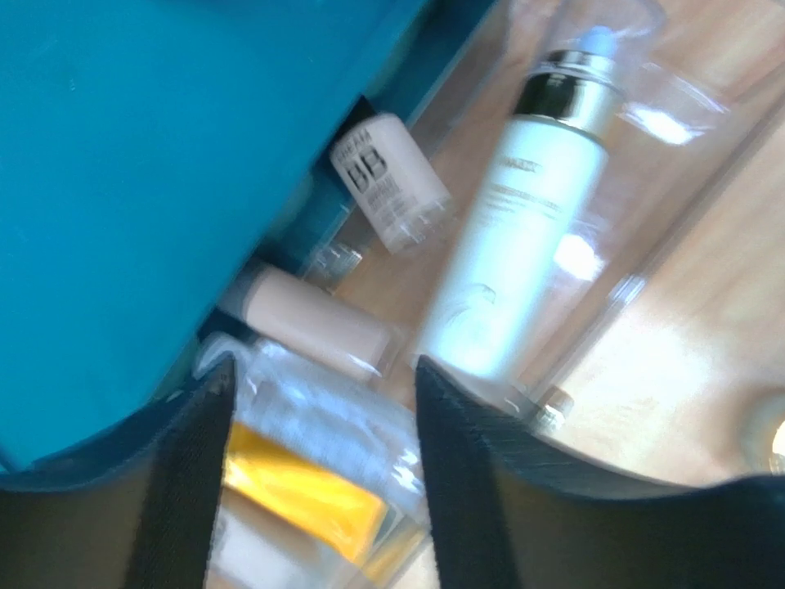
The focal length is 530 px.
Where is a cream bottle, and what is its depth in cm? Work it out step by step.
Pixel: (551, 156)
Edges: (489, 165), (583, 206)
Size in the image = √((583 − 489)² + (206 − 165)²) = 103 px
True size ≈ 4.1 cm
Depth = focal length × true size / size in the image = 530 × 4.1 / 103 = 21.1 cm
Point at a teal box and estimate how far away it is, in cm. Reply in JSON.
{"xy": [60, 152], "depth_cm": 22.7}
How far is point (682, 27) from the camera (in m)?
0.31
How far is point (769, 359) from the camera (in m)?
0.29
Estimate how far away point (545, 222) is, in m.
0.21
